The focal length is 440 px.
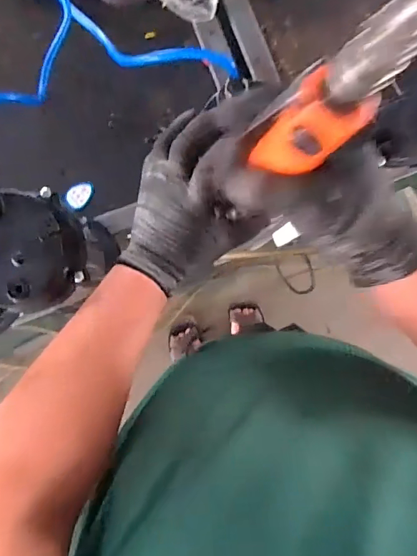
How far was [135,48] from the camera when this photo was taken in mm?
711

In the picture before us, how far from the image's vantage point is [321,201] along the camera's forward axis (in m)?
0.283

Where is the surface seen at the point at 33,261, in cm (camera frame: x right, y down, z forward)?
(-17.0, -1.8, 40.7)

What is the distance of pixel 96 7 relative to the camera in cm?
67.4

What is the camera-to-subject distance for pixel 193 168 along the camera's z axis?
40.3 centimetres

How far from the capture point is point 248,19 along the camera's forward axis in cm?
68.3

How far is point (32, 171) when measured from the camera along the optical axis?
67.1cm

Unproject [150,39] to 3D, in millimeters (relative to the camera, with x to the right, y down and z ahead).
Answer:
(-98, -379, 691)

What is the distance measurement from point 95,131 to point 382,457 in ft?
2.016

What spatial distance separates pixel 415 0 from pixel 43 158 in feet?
2.030

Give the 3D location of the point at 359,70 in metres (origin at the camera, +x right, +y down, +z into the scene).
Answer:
(0.062, -0.088, 0.194)

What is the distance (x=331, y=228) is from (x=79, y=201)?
18.21 inches

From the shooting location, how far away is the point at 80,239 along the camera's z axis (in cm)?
45.9

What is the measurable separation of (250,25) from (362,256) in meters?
0.528

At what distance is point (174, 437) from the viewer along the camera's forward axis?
0.324 meters

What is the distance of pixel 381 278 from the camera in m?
0.319
